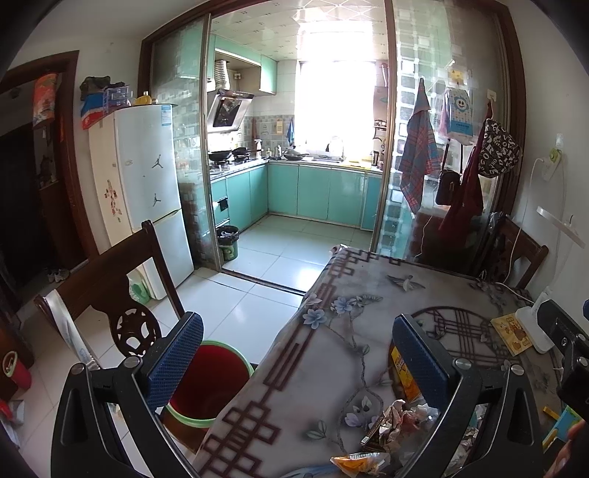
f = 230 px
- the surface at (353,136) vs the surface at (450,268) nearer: the surface at (450,268)
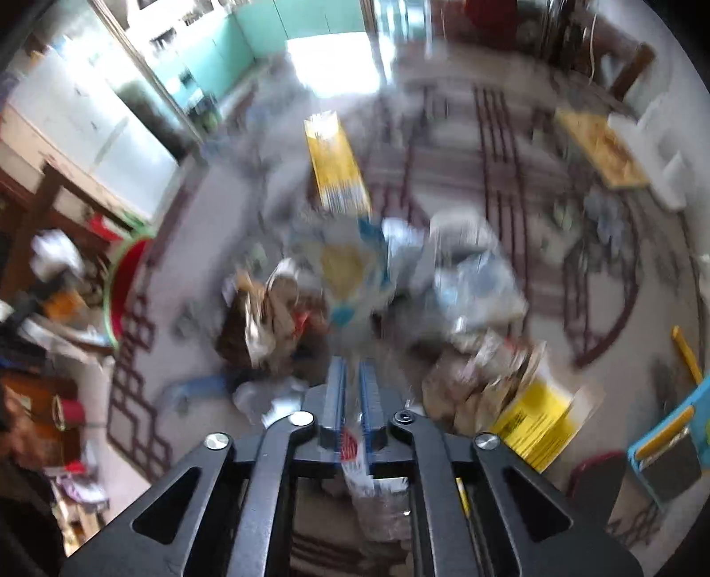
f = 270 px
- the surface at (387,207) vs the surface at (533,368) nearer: the surface at (533,368)
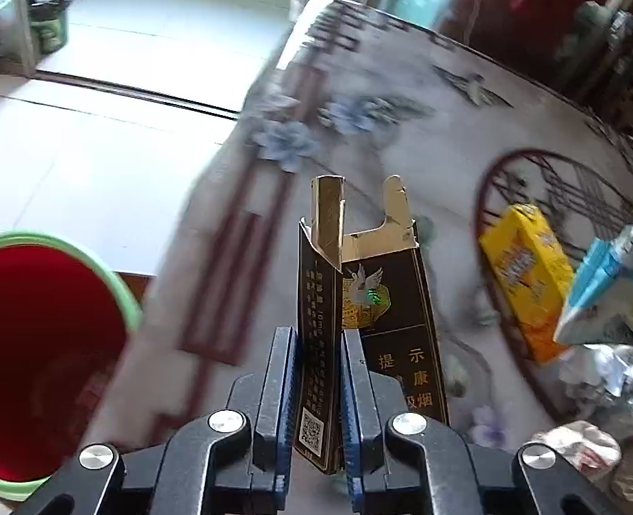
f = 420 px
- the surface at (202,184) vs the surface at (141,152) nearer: the surface at (202,184)
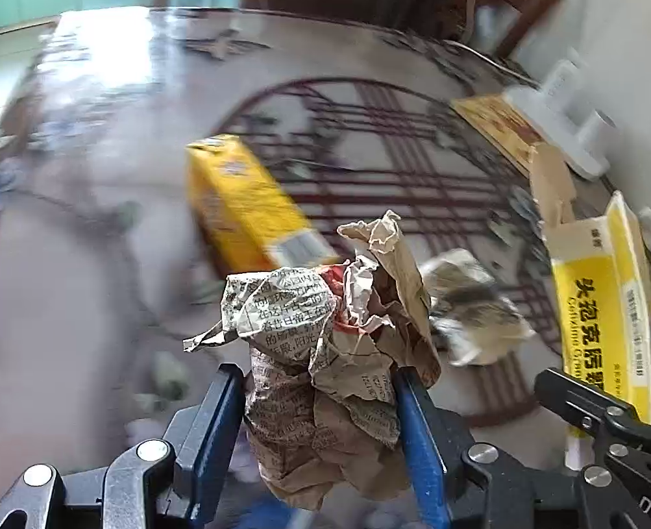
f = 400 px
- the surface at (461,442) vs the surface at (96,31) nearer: the surface at (461,442)
